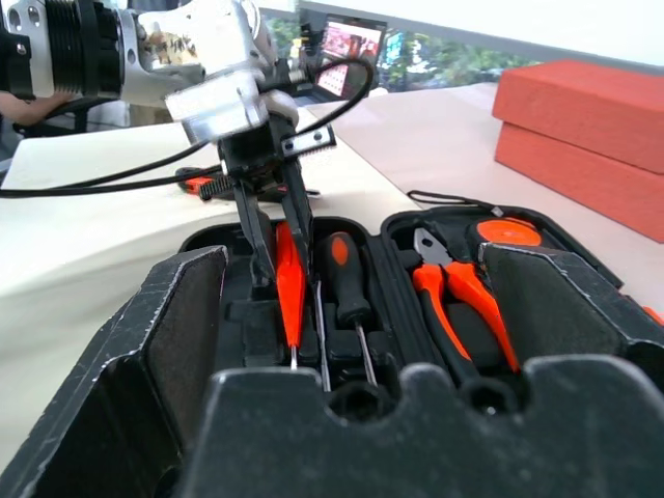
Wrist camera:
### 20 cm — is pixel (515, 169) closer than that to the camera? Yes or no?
no

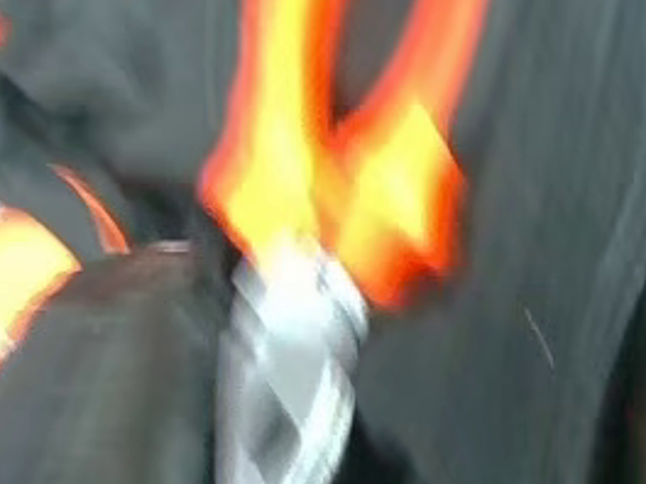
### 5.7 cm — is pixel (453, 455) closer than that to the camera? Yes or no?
no

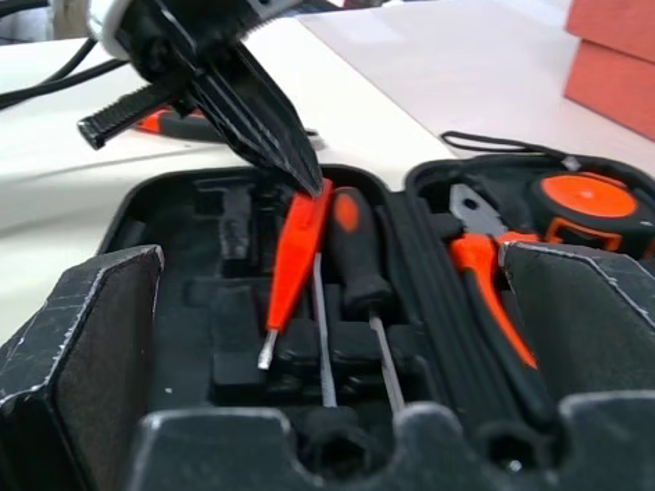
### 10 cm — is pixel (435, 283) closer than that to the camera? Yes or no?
no

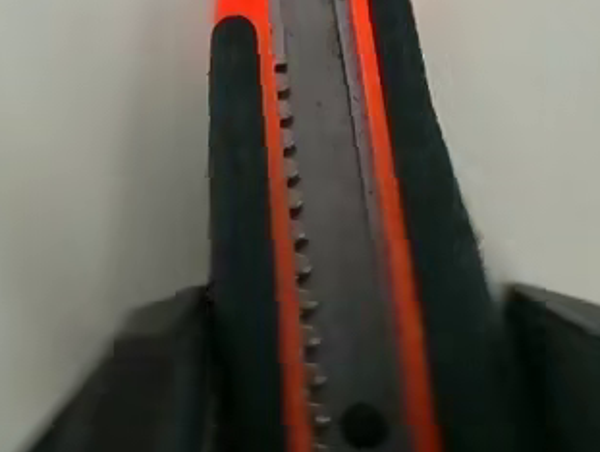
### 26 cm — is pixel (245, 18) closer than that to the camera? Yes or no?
yes

